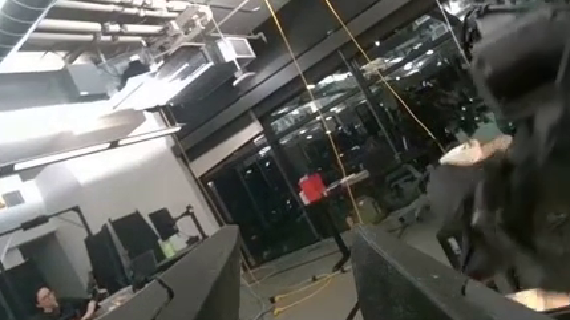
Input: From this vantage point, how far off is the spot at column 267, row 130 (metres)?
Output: 5.15 meters.
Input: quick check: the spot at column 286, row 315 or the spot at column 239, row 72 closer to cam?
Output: The spot at column 286, row 315.
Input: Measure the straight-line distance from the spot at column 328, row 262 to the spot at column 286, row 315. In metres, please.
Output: 1.06 meters.
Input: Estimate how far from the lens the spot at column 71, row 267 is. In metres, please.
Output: 3.98 meters.
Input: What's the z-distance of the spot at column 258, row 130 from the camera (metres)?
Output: 5.18 meters.
